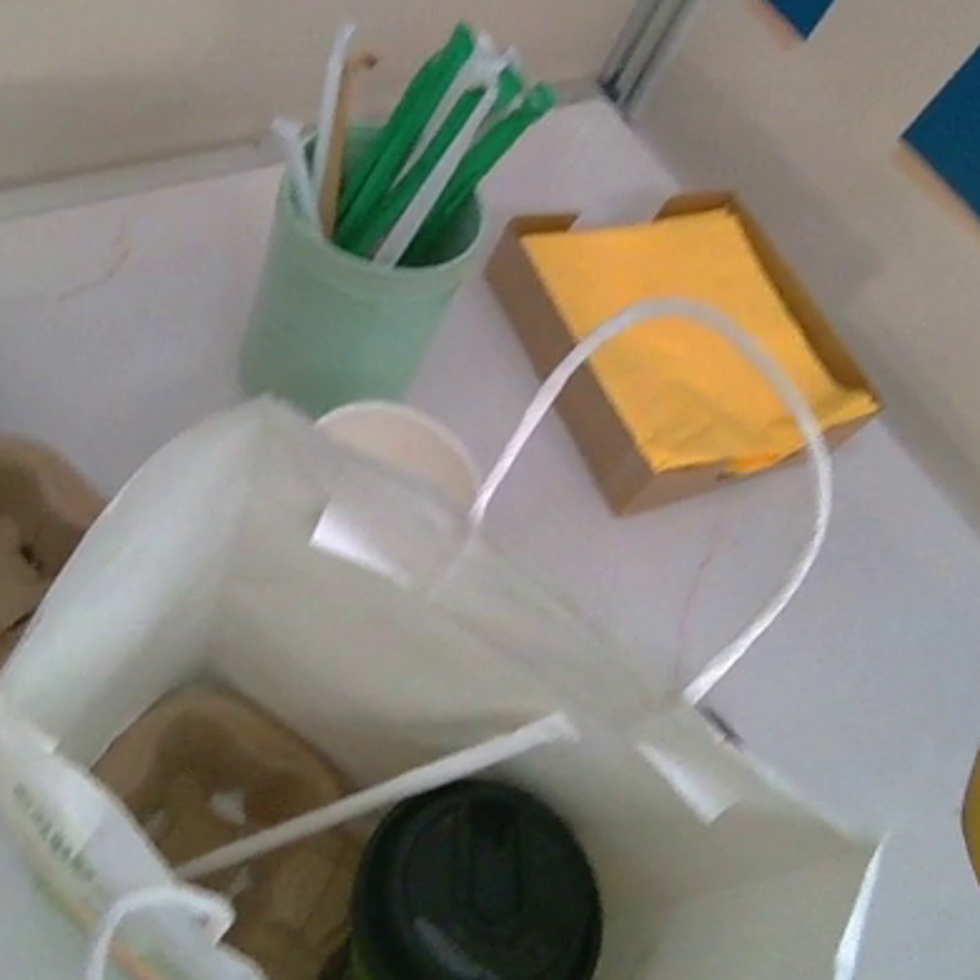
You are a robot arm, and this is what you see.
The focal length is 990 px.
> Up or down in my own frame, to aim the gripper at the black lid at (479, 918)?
down
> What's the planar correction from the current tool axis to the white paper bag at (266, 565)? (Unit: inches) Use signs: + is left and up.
[+2.8, -5.1]
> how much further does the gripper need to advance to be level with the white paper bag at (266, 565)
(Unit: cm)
22.4
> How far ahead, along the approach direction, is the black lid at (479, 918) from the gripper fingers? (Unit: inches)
6.1
